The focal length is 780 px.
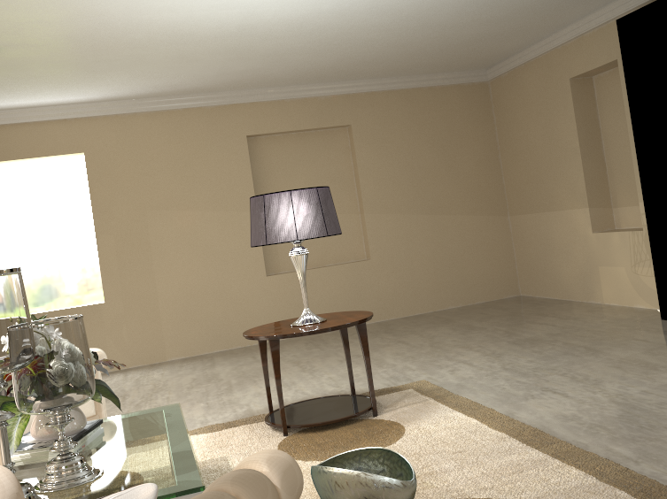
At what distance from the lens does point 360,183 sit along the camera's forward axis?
763cm

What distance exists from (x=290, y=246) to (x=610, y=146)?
309 cm

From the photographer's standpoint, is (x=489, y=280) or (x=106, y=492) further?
(x=489, y=280)

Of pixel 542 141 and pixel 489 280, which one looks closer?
pixel 542 141

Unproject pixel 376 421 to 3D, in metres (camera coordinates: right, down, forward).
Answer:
(0.21, 0.83, 3.85)

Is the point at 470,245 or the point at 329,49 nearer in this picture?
the point at 329,49

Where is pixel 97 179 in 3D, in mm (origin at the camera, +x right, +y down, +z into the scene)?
(-2082, -628, 7047)

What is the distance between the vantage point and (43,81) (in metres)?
5.97

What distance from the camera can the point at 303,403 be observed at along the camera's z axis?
14.2 feet

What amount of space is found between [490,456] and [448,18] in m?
3.57

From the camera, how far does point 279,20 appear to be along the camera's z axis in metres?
5.10

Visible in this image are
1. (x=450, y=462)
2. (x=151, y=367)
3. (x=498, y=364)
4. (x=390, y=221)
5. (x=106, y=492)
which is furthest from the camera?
(x=390, y=221)

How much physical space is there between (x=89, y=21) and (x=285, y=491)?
12.4 feet

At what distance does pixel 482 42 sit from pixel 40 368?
203 inches

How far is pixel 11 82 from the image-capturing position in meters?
5.87

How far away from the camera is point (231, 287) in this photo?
7323mm

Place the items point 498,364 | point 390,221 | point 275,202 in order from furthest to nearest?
point 390,221 > point 498,364 > point 275,202

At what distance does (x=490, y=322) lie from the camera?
653 cm

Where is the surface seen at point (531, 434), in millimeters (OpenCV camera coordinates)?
(814, 763, 3237)

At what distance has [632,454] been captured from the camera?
9.36 ft

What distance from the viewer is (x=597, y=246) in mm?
6527

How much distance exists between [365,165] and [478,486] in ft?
16.9

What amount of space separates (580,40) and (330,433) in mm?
4153
